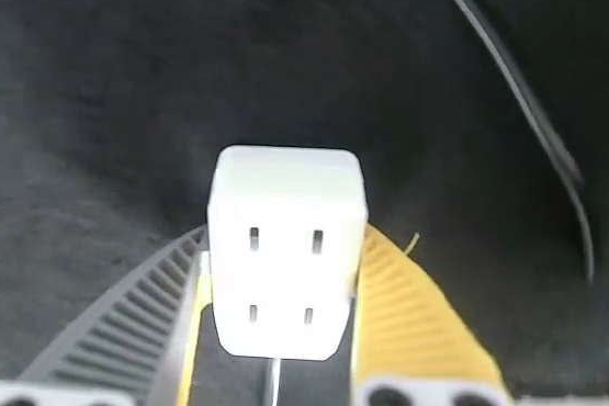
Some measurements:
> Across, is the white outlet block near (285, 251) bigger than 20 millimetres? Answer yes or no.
yes
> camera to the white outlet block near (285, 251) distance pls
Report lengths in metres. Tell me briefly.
The white outlet block near (285, 251) sits 0.10 metres from the camera.
